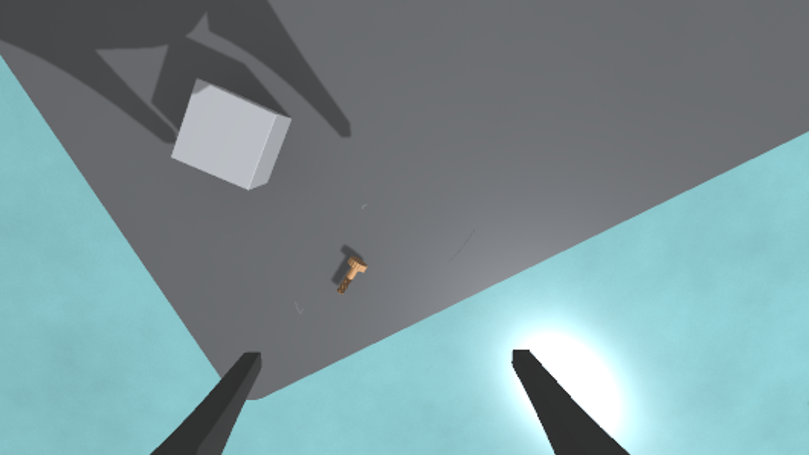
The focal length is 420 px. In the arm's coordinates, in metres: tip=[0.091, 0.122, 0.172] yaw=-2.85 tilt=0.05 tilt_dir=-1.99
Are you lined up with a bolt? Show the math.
Bolt: at (351, 272)
Spot straight below the gripper: (380, 268)
Gap right in the picture ≈ -0.015 m
Gap up in the picture ≈ 0.000 m
Picture right, in the arm's axes = (cos(yaw), sin(yaw)) = (cos(-2.85), sin(-2.85)) = (-0.958, -0.287)
Picture up, in the arm's axes = (-sin(yaw), cos(yaw)) = (0.287, -0.958)
Move = gap right × picture right + gap up × picture up = -0.015 × (-0.958, -0.287) + 0.000 × (0.287, -0.958) = (0.014, 0.004) m
Goal = tip + move = (0.091, 0.122) + (0.014, 0.004) = (0.105, 0.126) m
Distance to move = √(0.014² + 0.004²) = 0.015 m
Lined up (within 0.02 m)? 0.015 < 0.02, so yes
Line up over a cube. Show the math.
Cube: at (229, 136)
Spot straight below the gripper: (380, 268)
Gap right in the picture ≈ -0.059 m
Gap up in the picture ≈ 0.066 m
Picture right, in the arm's axes = (cos(yaw), sin(yaw)) = (cos(-2.85), sin(-2.85)) = (-0.958, -0.287)
Picture up, in the arm's axes = (-sin(yaw), cos(yaw)) = (0.287, -0.958)
Move = gap right × picture right + gap up × picture up = -0.059 × (-0.958, -0.287) + 0.066 × (0.287, -0.958) = (0.075, -0.046) m
Goal = tip + move = (0.091, 0.122) + (0.075, -0.046) = (0.166, 0.076) m
Distance to move = √(0.075² + (-0.046)²) = 0.088 m
Lined up before moving (within 0.02 m)? 0.088 ≥ 0.02, so no
